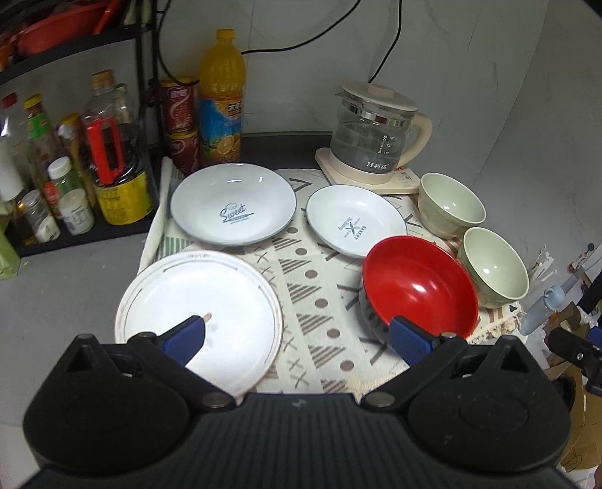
### Camera distance of point <452, 364>?
A: 27.2 centimetres
B: 7.6 centimetres
C: 14.3 centimetres
B: 7.6 centimetres

### So how much further back is the smaller printed plate @ <356, 220> than the orange juice bottle @ <222, 98>, then?
A: 8.0 centimetres
B: 2.5 centimetres
C: 4.5 centimetres
A: 8.0 centimetres

### What distance separates the patterned cloth @ <312, 286> from the camera?
A: 81.8 centimetres
B: 38.0 centimetres
C: 176.1 centimetres
B: 38.0 centimetres

